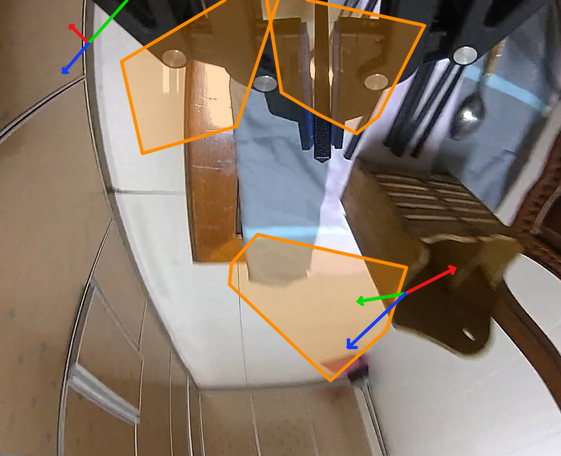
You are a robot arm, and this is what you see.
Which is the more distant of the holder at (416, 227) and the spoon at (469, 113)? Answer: spoon
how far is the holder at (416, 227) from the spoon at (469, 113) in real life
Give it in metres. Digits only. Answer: 0.173
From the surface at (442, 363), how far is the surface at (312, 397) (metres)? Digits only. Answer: 1.191
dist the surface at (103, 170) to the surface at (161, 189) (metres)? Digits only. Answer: 0.180
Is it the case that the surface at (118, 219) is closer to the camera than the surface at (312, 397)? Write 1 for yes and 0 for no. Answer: 1
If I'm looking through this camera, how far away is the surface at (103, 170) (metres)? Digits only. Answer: 0.690
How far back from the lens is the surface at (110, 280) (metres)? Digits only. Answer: 0.700
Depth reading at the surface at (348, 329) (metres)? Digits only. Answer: 1.443
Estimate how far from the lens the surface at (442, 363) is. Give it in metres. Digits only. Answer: 0.991
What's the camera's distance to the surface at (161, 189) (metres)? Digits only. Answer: 0.770
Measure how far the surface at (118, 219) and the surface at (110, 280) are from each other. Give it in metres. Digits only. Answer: 0.188
